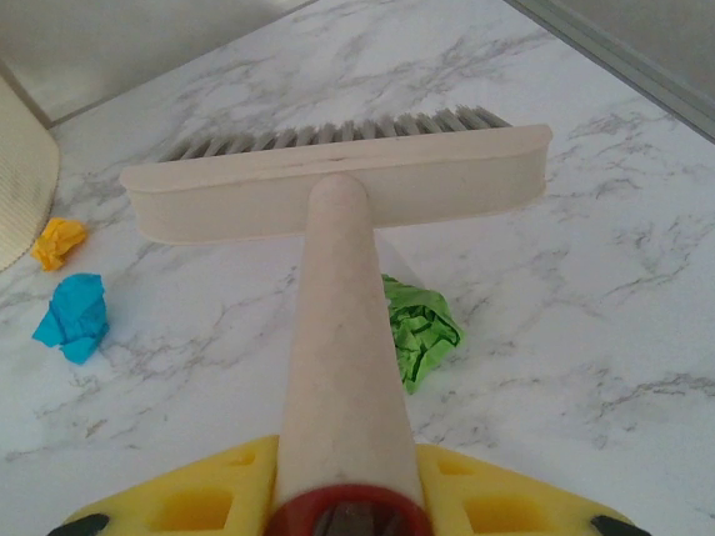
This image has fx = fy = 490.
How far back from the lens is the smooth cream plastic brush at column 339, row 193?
I'd say 14.9 cm.
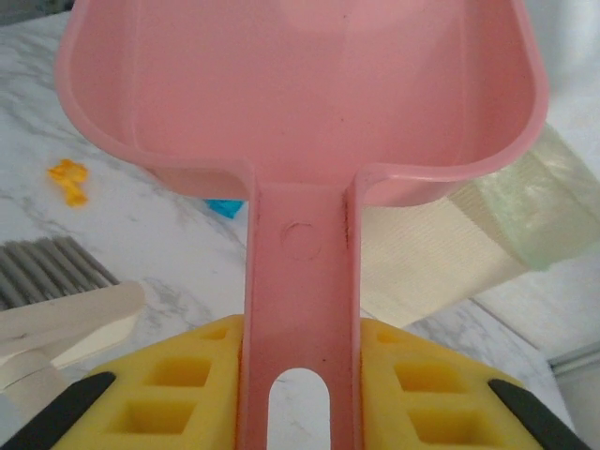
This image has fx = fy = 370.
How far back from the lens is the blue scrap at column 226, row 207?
I'd say 44.3 cm.
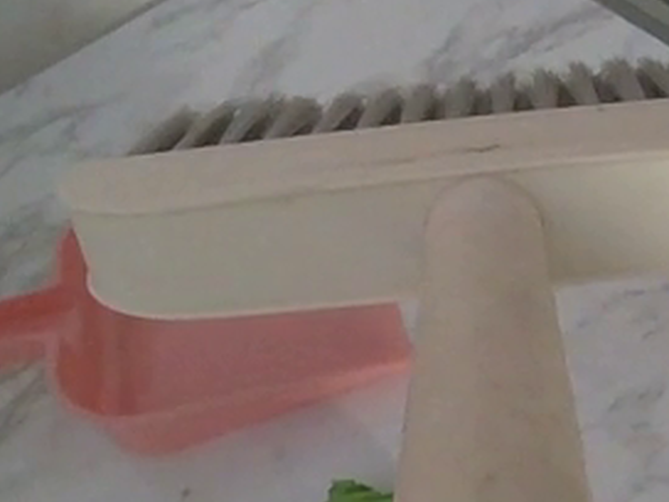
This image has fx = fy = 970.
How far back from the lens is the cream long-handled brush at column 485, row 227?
I'd say 14.6 cm.
